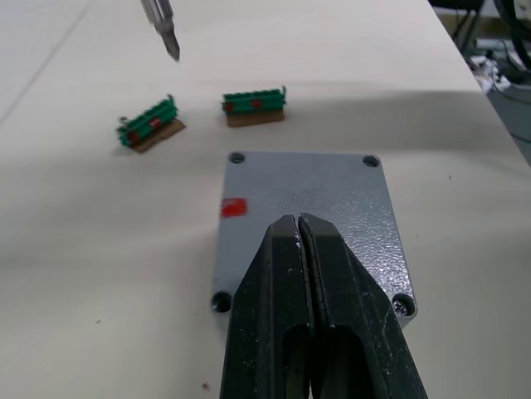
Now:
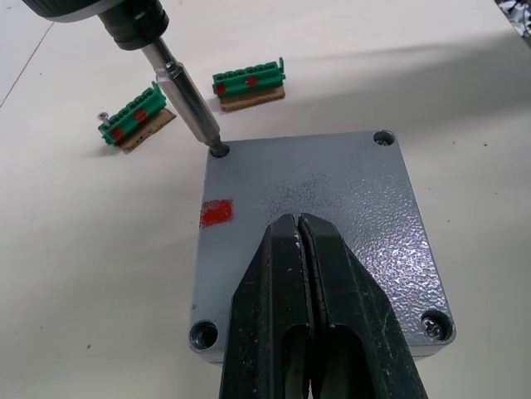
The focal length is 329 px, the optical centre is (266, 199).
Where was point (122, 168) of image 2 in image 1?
[136, 167]
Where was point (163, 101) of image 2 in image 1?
[174, 112]
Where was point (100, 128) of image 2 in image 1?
[119, 130]
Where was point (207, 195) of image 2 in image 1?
[227, 193]
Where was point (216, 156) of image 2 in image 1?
[234, 162]
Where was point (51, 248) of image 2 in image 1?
[67, 233]
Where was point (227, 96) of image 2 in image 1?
[235, 114]
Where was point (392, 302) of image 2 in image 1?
hidden
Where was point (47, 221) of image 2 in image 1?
[64, 208]
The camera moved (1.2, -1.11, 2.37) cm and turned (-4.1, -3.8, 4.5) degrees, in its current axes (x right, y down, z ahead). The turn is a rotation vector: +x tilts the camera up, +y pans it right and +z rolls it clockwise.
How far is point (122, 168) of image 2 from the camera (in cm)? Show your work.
Same point in image 1: (136, 167)
Lens distortion: small
Corrected for the turn = (136, 167) rotated by (4.1, 3.8, -4.5) degrees = (157, 153)
Parallax in x = 157 - 122 = 35 px
Pixels from centre = 157 - 266 = -109 px
Depth = (focal length × move right - pixels from centre × move ahead) / parallax = (329 × 1.2 - (-109) × 2.37) / 35 = (394.8 - (-258.33)) / 35 = 653.13 / 35 = 18.7 cm
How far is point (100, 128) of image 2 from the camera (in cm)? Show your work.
Same point in image 1: (119, 130)
Lens distortion: small
Corrected for the turn = (119, 130) rotated by (4.1, 3.8, -4.5) degrees = (137, 118)
Parallax in x = 137 - 100 = 37 px
Pixels from centre = 137 - 266 = -129 px
Depth = (focal length × move right - pixels from centre × move ahead) / parallax = (329 × 1.2 - (-129) × 2.37) / 37 = (394.8 - (-305.73)) / 37 = 700.53 / 37 = 18.9 cm
